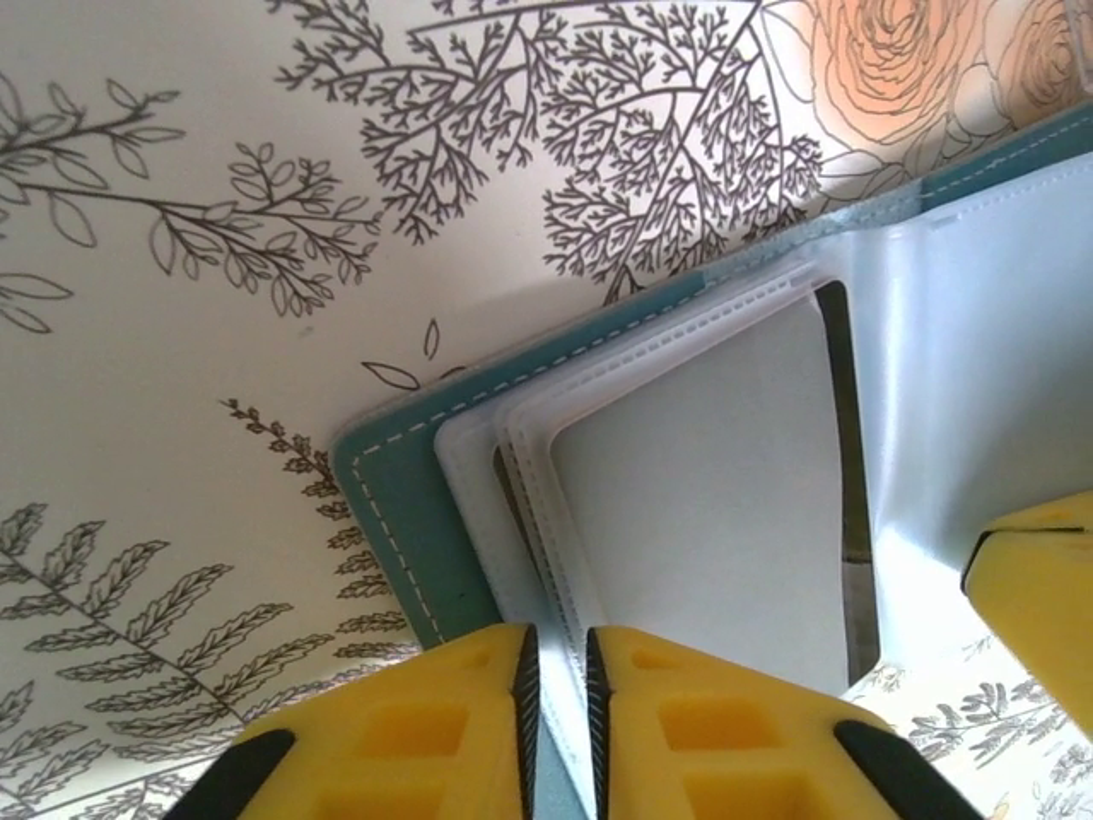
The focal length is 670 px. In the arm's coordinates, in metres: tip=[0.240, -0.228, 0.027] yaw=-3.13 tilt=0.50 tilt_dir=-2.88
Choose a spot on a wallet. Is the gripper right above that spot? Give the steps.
Wallet: pixel (753, 462)
Going straight down, the gripper lands at: (552, 639)
Gap right in the picture: about 0.036 m
Gap up in the picture: about 0.021 m
Picture right, in the arm's axes = (cos(yaw), sin(yaw)) = (cos(-3.13), sin(-3.13)) = (-1.000, -0.012)
Picture up, in the arm's axes = (-sin(yaw), cos(yaw)) = (0.012, -1.000)
Move = gap right * picture right + gap up * picture up = 0.036 * (-1.000, -0.012) + 0.021 * (0.012, -1.000) = (-0.036, -0.021) m
New position = tip + move = (0.240, -0.228) + (-0.036, -0.021) = (0.204, -0.249) m
Distance to move = sqrt((-0.036)^2 + (-0.021)^2) = 0.042 m
Lined up (within 0.02 m)? 0.042 >= 0.02, so no
